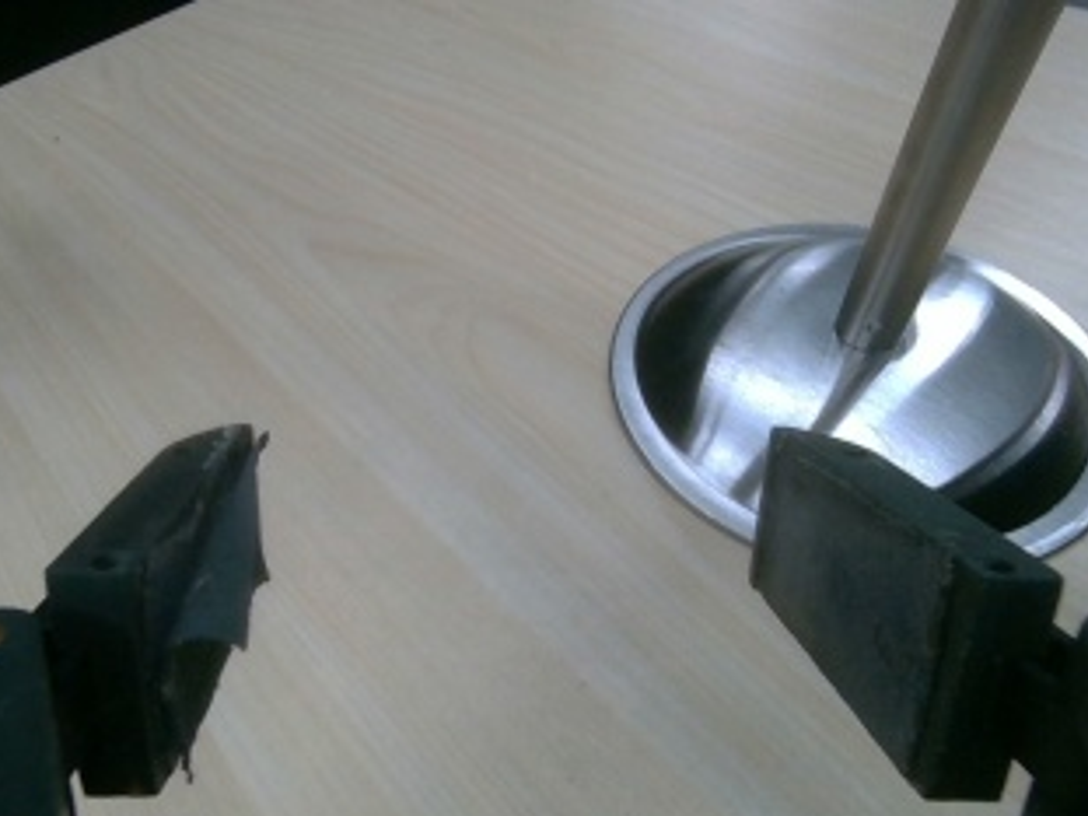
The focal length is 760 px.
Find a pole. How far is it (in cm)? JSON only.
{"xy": [942, 159], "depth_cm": 17.1}
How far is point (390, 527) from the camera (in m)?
0.232
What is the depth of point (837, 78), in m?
0.346
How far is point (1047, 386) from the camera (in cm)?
22.4
